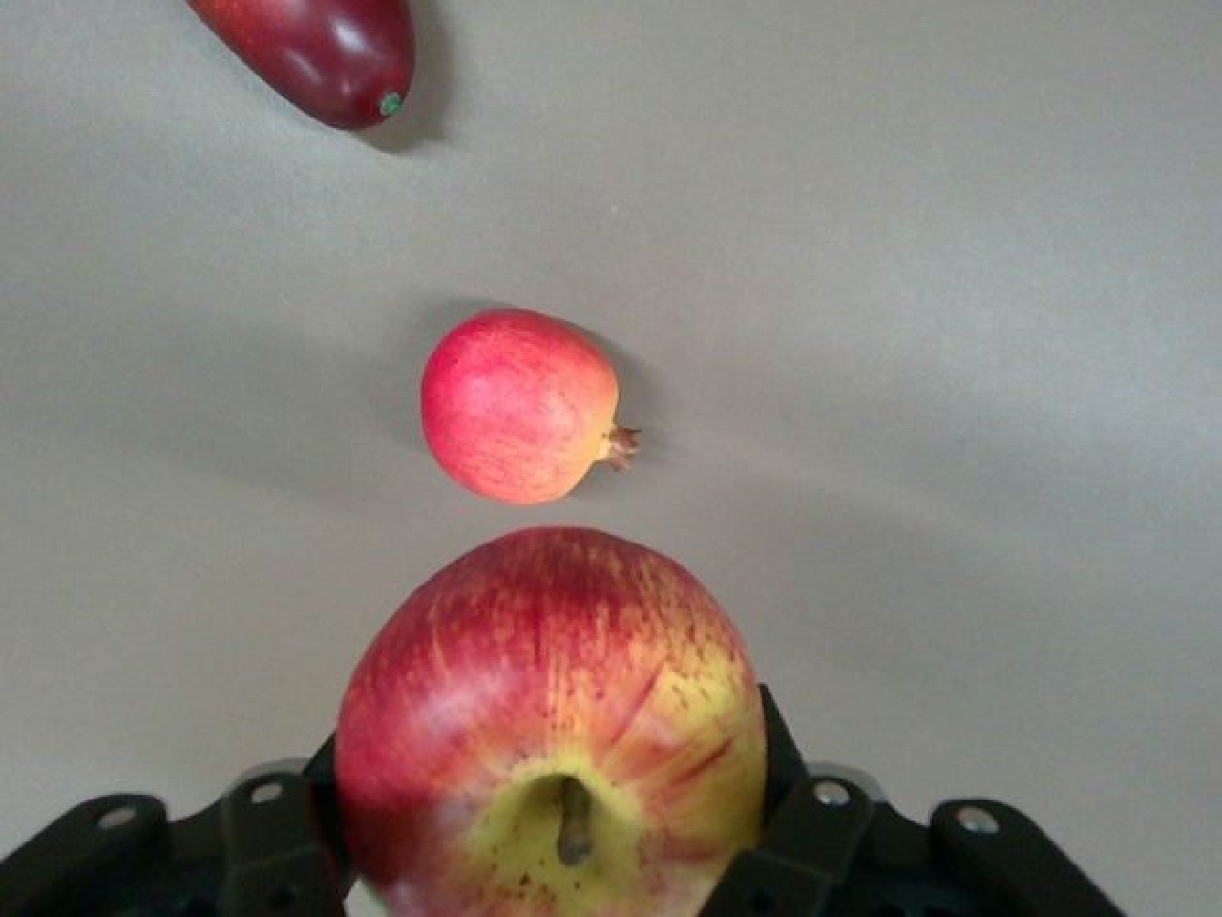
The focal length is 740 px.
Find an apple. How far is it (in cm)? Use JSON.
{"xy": [548, 734], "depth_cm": 10.7}
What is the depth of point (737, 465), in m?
0.34
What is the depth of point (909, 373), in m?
0.33
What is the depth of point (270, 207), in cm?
31.6
